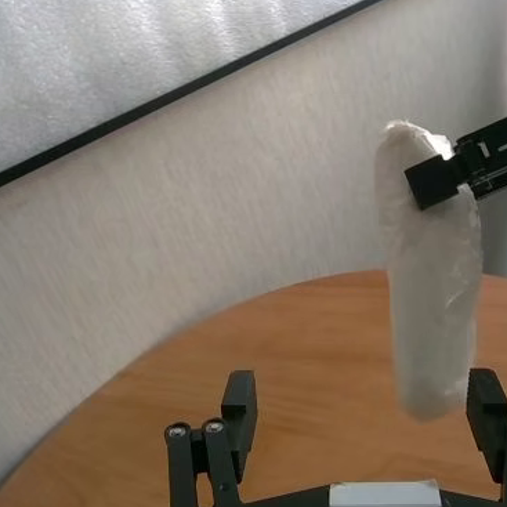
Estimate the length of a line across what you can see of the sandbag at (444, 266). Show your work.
Physical span ~ 4.0 cm
Edges: (388, 273), (481, 263)
Apparent span = sqrt((481 - 388)**2 + (273 - 263)**2) = 94 px
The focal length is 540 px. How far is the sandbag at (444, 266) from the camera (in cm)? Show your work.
Distance from the camera = focal length * physical span / apparent span = 540 * 4.0 / 94 = 23.0 cm
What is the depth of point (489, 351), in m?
0.466
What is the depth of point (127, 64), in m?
0.540
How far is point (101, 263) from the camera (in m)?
0.569
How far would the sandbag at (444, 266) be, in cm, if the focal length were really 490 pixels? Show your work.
Distance from the camera = focal length * physical span / apparent span = 490 * 4.0 / 94 = 20.9 cm
